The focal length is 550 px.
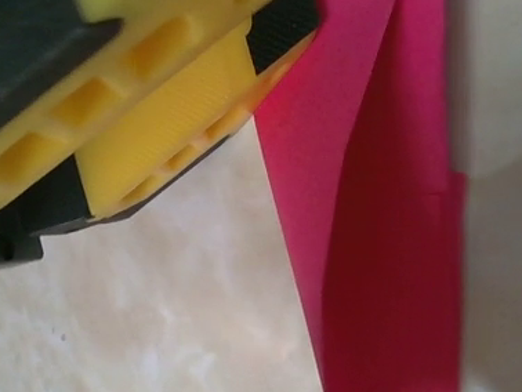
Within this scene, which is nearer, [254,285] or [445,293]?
[445,293]

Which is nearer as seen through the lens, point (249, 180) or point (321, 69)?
point (321, 69)

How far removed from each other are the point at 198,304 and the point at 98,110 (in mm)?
91

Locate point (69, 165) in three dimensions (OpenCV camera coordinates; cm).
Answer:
(-4.1, -0.7, 11.4)

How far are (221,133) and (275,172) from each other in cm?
1.5

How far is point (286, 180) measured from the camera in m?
0.121

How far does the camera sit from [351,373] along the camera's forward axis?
11.5cm

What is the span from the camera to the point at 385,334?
0.109 meters

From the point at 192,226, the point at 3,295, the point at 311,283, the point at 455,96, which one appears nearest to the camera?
the point at 455,96

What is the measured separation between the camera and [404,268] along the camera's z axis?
4.08 inches

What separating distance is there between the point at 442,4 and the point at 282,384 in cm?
9.1

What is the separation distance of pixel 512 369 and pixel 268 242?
0.193ft

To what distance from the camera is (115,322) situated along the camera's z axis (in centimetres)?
19.1

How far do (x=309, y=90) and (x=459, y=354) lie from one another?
5.9 cm

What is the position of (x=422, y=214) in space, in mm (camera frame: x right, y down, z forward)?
(29, 4, 100)

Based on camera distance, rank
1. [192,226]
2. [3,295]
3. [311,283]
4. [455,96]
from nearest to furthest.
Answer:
[455,96]
[311,283]
[192,226]
[3,295]

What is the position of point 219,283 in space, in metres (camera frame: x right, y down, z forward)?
(-0.011, 0.024, 0.146)

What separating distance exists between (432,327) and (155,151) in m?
0.064

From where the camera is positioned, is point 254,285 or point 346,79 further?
point 254,285

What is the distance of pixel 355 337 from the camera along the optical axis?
4.47 inches

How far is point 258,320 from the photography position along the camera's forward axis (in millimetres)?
136

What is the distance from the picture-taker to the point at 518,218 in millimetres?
90

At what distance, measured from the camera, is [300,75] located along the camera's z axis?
11.6 cm
